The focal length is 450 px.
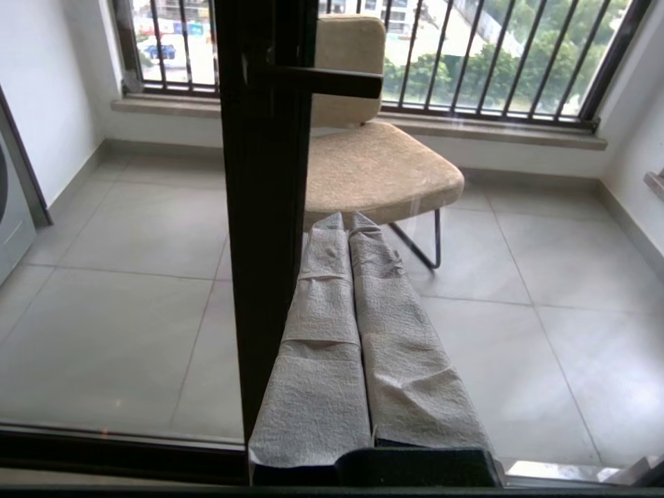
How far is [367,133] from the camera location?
1774mm

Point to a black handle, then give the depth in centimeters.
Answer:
(324, 82), 39.0 centimeters

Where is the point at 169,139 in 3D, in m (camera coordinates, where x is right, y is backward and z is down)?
(-0.788, -2.178, -0.530)

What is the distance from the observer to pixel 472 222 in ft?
6.581

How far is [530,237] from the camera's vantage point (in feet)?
6.443

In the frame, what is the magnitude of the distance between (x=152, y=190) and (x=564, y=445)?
5.869 feet

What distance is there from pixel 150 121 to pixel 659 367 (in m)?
2.250

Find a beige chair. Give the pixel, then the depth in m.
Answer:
(380,166), 1.574 m

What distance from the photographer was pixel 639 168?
2029 mm

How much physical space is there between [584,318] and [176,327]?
1.417m

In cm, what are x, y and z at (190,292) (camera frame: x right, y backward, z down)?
(-49.7, -157.2, 15.5)

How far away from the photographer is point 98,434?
1.092 m

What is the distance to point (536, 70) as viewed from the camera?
2061mm

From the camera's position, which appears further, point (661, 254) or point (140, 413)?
point (661, 254)

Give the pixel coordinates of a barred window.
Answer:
(472,63)

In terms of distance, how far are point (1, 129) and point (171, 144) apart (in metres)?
0.838

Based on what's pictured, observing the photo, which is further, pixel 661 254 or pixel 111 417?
pixel 661 254

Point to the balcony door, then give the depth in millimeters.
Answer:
[262,208], 539 millimeters

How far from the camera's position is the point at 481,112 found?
2190 millimetres

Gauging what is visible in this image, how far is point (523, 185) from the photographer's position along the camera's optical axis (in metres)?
2.251

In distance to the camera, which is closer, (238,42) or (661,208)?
(238,42)
